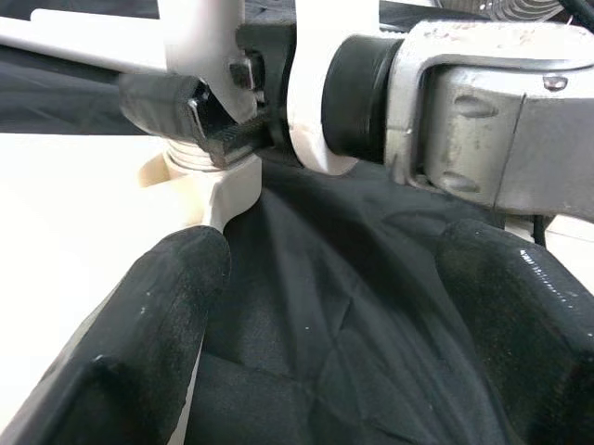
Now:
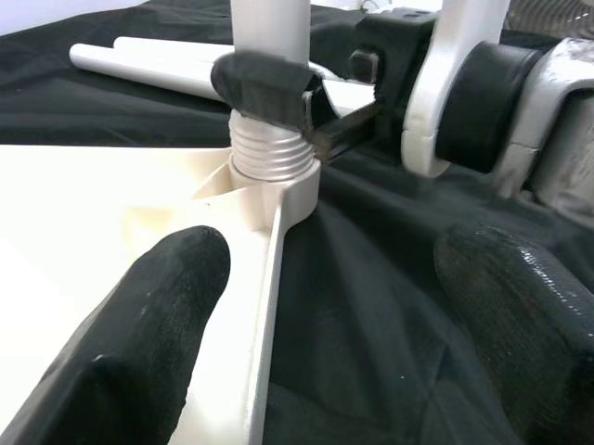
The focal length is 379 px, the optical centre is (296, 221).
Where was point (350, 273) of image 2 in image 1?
[284, 254]
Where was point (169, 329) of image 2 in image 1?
on the gripper
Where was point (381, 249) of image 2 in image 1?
[317, 229]
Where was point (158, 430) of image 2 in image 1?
on the gripper
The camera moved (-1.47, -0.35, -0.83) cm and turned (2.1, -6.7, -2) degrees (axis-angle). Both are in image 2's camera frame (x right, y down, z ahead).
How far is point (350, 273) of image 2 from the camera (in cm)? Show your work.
In image 1: (284, 254)
Lens distortion: small
Without the rotation = (284, 254) rotated by (-2.1, 6.7, 2) degrees = (327, 269)
Shift in x = 327 − 350 = -23 px
Pixels from centre = 327 − 296 = 31 px
Depth = (focal length × move right − pixels from centre × move ahead) ÷ shift = (379 × (-1.47) − 31 × (-0.83)) ÷ (-23) = (-557.13 − (-25.73)) ÷ (-23) = -531.4 ÷ (-23) = 23.1 cm
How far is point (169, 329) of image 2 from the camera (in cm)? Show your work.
In image 1: it moves with the camera, so can't triangulate
Depth ≈ 6.4 cm
